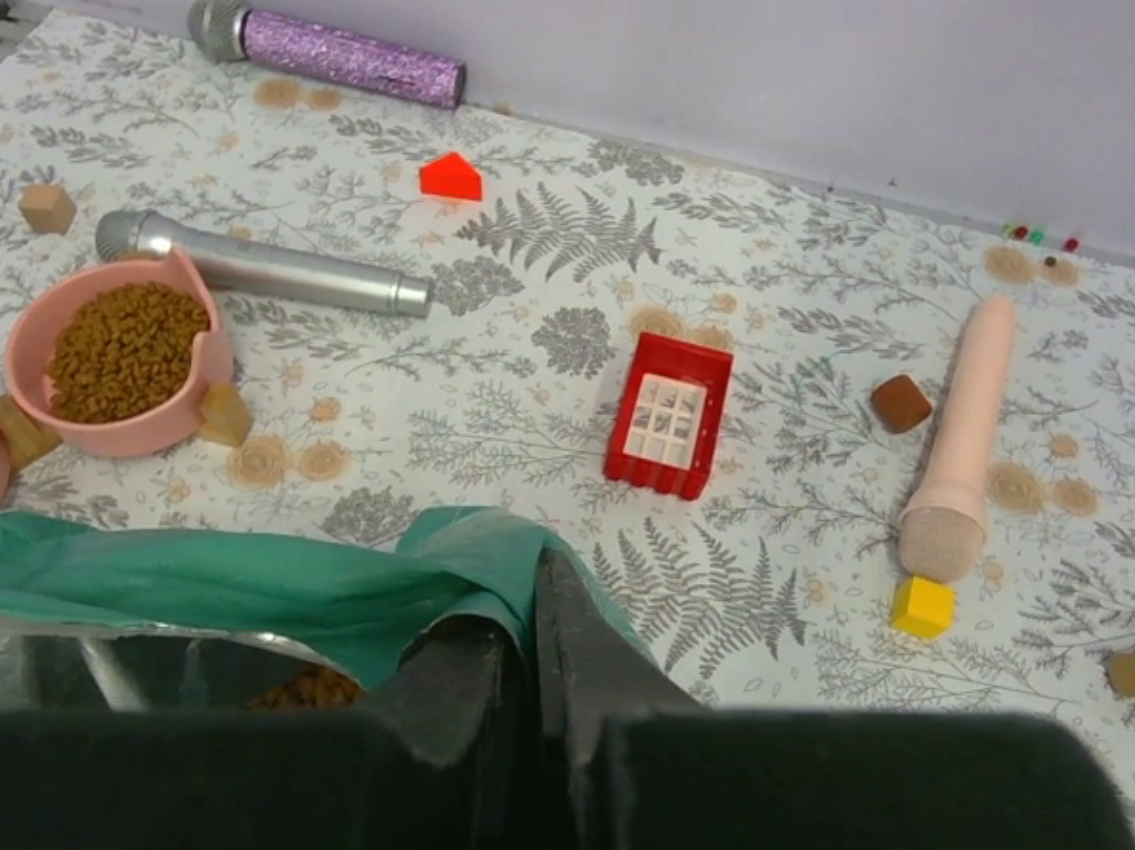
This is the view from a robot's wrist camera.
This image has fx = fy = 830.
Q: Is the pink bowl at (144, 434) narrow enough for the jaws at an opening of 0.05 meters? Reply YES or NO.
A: NO
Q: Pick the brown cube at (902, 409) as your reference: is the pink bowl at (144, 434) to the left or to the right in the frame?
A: left
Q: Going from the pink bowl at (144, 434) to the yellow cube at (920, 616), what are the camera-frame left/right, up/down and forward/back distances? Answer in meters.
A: right 0.457; down 0.106; back 0.018
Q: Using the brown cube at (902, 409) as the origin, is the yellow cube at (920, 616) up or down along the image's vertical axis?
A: down
